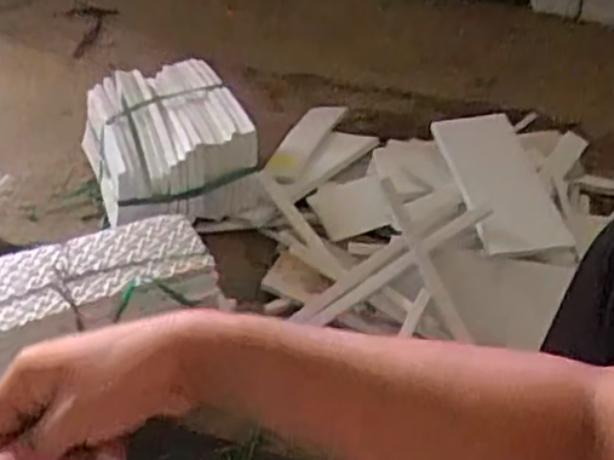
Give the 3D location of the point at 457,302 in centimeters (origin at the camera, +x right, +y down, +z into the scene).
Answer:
(18.0, 8.6, 96.7)

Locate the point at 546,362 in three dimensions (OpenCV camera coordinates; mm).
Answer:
(130, 72, 437)

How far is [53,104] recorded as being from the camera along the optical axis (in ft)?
4.578

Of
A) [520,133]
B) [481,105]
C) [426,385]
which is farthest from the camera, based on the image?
[481,105]

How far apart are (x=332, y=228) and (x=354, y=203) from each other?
0.046m

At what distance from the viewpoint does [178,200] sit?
107.0 centimetres

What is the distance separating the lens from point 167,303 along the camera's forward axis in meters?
0.883

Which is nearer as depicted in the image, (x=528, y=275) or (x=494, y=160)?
(x=528, y=275)

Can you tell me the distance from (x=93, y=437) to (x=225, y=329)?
0.297 ft

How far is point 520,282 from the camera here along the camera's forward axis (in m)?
0.979

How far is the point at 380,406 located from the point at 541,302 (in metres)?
0.588

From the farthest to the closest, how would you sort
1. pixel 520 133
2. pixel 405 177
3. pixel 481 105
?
pixel 481 105 > pixel 520 133 > pixel 405 177

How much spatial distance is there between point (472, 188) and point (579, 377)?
2.226ft

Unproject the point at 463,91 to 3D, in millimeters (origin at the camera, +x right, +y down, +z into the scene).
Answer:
(279, -248, 1443)

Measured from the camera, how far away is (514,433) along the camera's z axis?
0.427 meters

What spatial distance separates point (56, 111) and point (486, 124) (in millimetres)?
731

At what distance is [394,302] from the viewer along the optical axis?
0.968 meters

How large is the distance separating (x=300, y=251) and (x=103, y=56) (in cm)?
107.0

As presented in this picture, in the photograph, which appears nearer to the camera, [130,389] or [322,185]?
[130,389]

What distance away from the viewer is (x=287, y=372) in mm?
447

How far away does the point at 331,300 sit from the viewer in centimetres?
99.3

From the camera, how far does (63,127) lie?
1.422 metres
